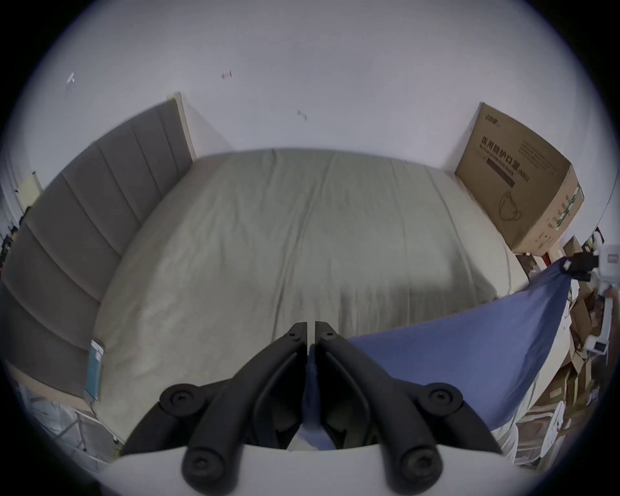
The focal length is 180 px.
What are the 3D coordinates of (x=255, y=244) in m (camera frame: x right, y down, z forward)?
(-0.130, -0.010, 0.426)

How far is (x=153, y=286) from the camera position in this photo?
1.110ft

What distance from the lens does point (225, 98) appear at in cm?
58.2

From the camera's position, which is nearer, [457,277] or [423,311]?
[423,311]

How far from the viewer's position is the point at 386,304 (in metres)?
0.34

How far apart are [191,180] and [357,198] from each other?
2.182ft

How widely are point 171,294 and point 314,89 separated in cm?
88.1

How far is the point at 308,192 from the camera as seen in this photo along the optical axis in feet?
1.84

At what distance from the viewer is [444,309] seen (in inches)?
13.05

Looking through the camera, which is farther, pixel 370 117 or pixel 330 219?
pixel 370 117

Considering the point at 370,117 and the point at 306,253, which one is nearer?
the point at 306,253

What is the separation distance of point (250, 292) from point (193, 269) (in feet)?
0.54

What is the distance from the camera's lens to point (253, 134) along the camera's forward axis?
74.2 cm

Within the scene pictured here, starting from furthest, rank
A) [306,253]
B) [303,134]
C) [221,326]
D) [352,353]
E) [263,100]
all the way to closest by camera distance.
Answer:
[303,134] > [263,100] > [306,253] > [221,326] > [352,353]

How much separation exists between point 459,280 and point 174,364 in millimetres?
685

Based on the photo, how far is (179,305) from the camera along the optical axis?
319mm

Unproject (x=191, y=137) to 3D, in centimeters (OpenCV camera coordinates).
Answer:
(-61.0, -57.2, 70.3)

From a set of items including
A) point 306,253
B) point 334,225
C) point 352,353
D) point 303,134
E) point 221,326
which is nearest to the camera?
point 352,353

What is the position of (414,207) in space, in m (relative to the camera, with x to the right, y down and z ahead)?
(0.352, -0.142, 0.551)

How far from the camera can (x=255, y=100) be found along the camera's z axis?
611mm

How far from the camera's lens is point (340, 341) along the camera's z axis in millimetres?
84

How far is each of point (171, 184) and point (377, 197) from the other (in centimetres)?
83.4

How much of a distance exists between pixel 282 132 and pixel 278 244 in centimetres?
62.5
